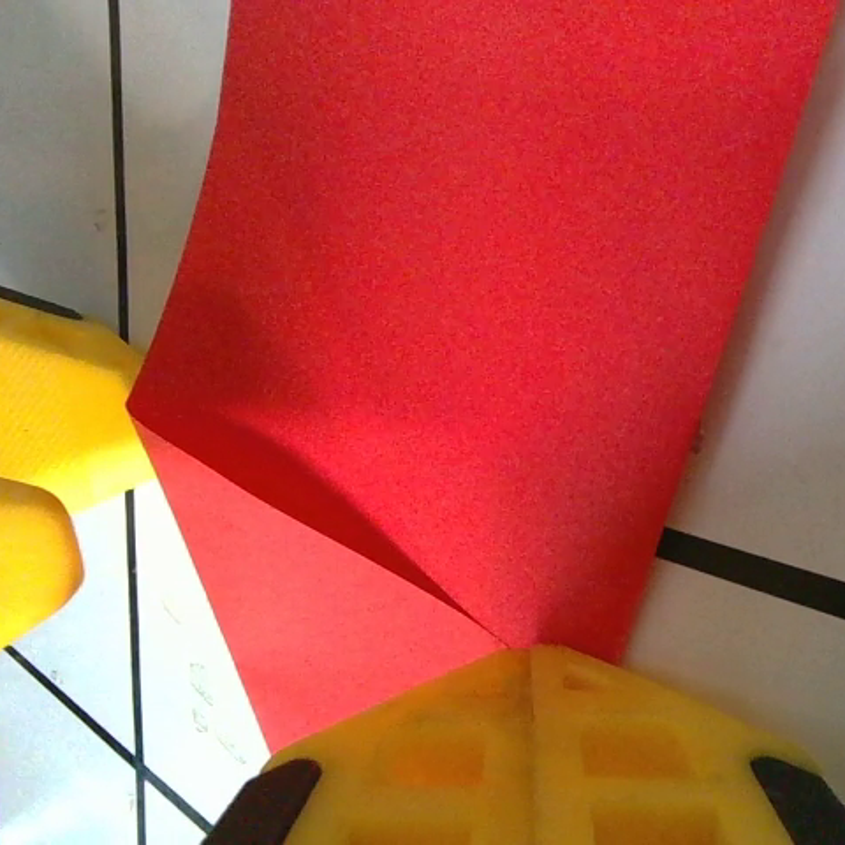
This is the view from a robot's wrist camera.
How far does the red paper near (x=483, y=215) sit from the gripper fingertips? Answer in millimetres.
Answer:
62 mm
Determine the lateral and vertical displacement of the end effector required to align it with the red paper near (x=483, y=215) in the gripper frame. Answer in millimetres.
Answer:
left: 6 mm, up: 57 mm
